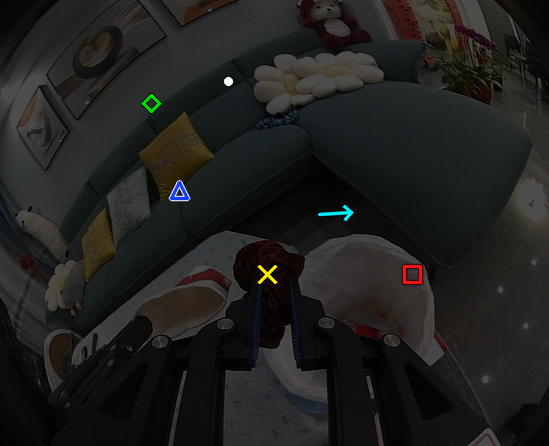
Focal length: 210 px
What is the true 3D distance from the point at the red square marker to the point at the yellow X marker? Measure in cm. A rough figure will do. 26
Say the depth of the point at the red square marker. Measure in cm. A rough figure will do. 26
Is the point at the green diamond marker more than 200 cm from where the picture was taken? No.
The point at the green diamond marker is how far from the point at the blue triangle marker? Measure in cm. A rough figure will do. 77
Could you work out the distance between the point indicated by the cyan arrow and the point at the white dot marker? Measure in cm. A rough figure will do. 117
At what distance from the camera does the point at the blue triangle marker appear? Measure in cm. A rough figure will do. 116
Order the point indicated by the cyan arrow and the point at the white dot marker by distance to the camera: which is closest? point indicated by the cyan arrow
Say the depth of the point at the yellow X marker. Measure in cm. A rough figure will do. 11
